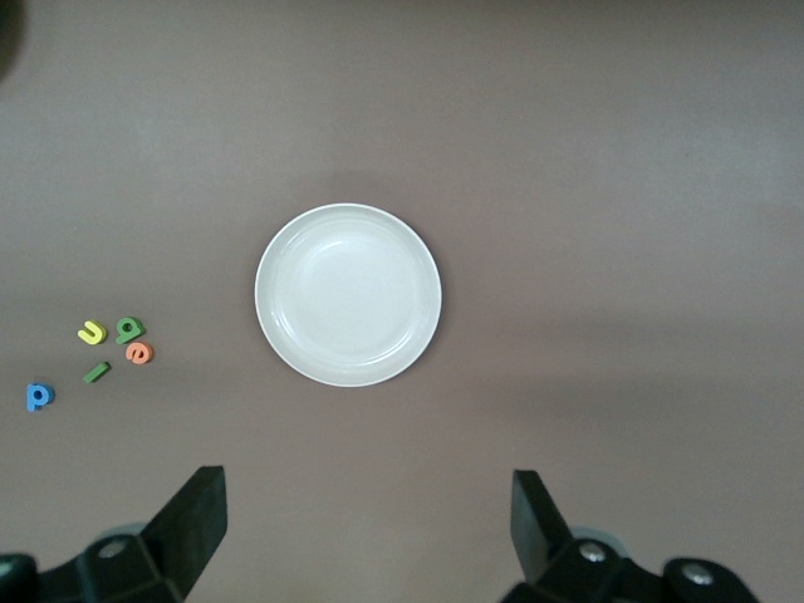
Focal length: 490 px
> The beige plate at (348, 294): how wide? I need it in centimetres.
Somewhere near 20.0 centimetres.
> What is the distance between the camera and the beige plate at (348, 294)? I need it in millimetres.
About 539 millimetres from the camera.
